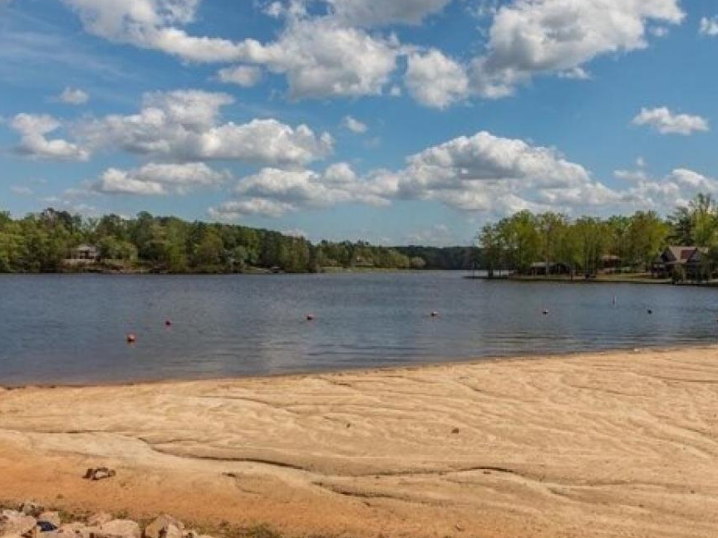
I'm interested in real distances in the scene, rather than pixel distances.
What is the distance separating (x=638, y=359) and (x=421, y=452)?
15551 mm

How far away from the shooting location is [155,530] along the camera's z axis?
8603mm

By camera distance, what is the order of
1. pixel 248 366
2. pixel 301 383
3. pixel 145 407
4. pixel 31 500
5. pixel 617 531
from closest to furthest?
pixel 617 531 → pixel 31 500 → pixel 145 407 → pixel 301 383 → pixel 248 366

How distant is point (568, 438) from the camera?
13540 mm

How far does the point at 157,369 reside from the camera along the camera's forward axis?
28.9 meters

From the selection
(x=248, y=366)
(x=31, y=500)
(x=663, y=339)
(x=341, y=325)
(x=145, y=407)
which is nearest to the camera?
(x=31, y=500)

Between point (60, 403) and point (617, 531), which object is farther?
point (60, 403)

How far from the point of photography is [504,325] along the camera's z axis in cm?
4760

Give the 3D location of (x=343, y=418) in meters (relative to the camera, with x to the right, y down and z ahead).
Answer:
(-0.35, 3.45, 15.78)

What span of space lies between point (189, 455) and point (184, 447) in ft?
1.94

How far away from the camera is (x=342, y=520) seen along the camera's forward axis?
984 cm

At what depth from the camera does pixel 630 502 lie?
10061 mm

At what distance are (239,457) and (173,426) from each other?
323cm

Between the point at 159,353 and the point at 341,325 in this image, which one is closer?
the point at 159,353

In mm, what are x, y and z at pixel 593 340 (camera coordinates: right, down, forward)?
(13267, 4074, 38252)

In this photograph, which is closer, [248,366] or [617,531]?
[617,531]

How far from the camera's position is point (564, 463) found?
39.1 feet

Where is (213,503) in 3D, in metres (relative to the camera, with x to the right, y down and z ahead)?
(-2.25, 3.67, 10.82)

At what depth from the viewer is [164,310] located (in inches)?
2472

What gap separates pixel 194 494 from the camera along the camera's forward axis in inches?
444

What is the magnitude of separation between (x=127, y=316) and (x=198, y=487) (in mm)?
47114

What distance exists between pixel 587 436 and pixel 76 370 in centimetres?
2216

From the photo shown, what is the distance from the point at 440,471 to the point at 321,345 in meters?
25.1
